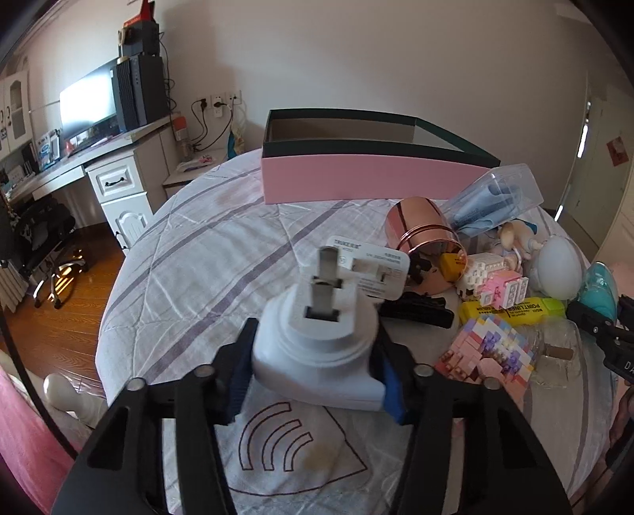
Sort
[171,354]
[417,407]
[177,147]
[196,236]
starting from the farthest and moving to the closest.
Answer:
[177,147]
[196,236]
[171,354]
[417,407]

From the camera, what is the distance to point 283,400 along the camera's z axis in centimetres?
9.3

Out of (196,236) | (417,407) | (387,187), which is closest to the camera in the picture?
(417,407)

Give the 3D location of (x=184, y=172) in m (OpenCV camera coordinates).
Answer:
(-0.613, -0.426, 1.016)

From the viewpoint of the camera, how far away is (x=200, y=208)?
21.2 centimetres

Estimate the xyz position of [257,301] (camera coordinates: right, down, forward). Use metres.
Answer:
(-0.031, 0.023, 0.136)

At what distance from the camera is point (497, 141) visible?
134.2cm

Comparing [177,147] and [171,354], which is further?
[177,147]

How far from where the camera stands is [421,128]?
375mm

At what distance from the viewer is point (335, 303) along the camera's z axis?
0.084 meters

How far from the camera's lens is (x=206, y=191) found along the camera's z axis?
23.8 centimetres

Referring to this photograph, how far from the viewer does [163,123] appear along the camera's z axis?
905mm

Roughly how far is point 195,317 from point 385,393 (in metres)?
0.105

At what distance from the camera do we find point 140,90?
67.7 cm

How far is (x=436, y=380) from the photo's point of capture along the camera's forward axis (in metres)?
0.068

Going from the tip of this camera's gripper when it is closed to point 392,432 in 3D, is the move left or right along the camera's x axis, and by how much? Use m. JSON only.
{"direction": "right", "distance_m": 0.035}

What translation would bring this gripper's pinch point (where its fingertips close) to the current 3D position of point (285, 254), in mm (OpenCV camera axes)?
(-18, -39, 36)

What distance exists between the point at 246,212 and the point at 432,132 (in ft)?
1.160

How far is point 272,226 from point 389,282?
113 millimetres

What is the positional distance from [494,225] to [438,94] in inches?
63.45

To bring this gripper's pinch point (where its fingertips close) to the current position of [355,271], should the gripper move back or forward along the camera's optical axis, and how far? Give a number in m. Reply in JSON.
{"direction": "back", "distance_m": 0.021}

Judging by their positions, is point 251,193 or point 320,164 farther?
point 251,193

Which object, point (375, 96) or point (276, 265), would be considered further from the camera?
point (375, 96)

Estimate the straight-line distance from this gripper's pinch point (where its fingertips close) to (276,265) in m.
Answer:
0.048

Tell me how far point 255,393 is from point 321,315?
0.051 meters

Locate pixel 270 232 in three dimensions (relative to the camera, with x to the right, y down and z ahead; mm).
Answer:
(-32, -22, 185)

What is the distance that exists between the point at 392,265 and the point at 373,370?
0.047 m
